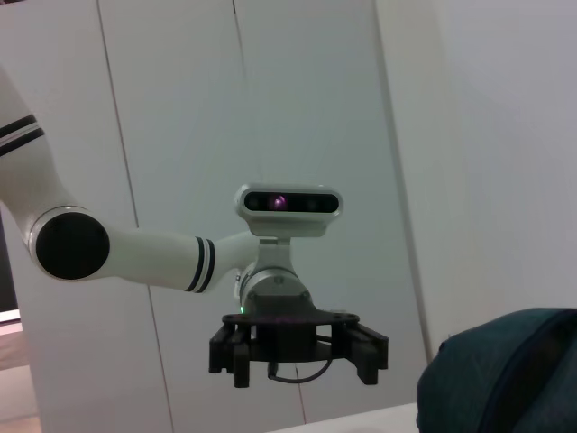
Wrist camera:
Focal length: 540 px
Q: From this vantage point, how far off is the surface at 96,159?
A: 157 cm
Q: From this vantage point, how far off is the surface at 433,334?
A: 149 cm
Q: From this vantage point, how far off is the surface at 217,168?
A: 155 cm
